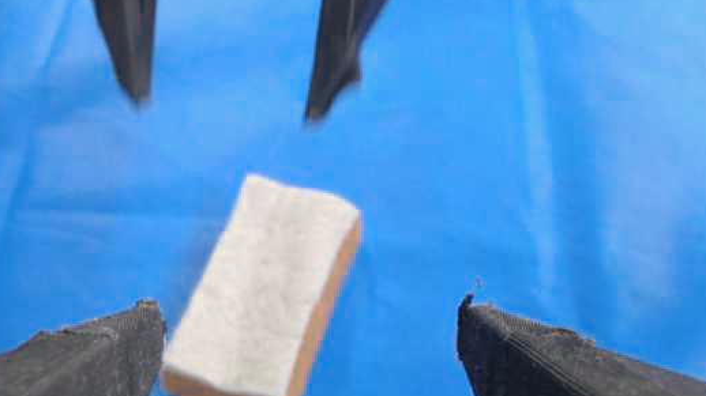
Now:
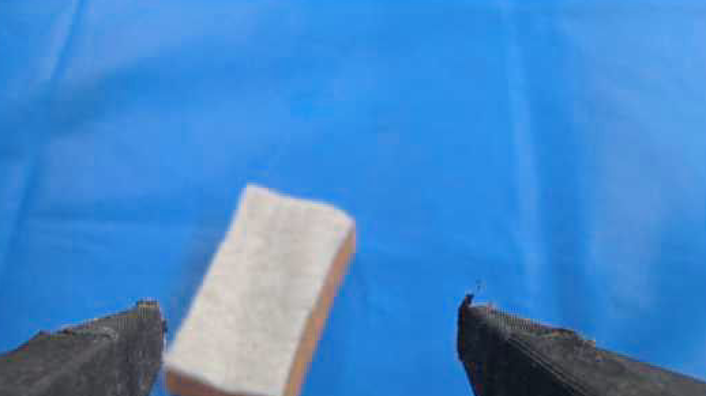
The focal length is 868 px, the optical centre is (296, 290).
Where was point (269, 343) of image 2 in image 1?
[270, 341]
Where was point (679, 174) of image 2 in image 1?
[697, 162]
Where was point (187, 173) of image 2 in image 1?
[187, 164]
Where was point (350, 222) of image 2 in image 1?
[356, 213]
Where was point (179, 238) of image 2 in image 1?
[178, 231]
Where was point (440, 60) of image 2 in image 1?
[448, 45]
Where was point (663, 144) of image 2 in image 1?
[679, 131]
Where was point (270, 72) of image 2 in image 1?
[272, 59]
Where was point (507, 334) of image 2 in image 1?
on the gripper
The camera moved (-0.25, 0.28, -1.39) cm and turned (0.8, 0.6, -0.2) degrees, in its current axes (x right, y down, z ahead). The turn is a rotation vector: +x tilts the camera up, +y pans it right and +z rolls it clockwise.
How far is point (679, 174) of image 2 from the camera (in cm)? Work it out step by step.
Same point in image 1: (697, 162)
Lens distortion: small
Corrected for the turn = (697, 162) rotated by (-0.8, -0.6, 0.2) degrees = (686, 176)
Disparity in x = 686 - 679 = 7 px, too small to triangulate
Depth ≈ 44.6 cm
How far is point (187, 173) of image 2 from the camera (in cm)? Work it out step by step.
Same point in image 1: (187, 164)
Lens distortion: small
Corrected for the turn = (187, 164) rotated by (-0.8, -0.6, 0.2) degrees = (178, 176)
Disparity in x = 178 - 187 = -9 px, too small to triangulate
Depth ≈ 45.8 cm
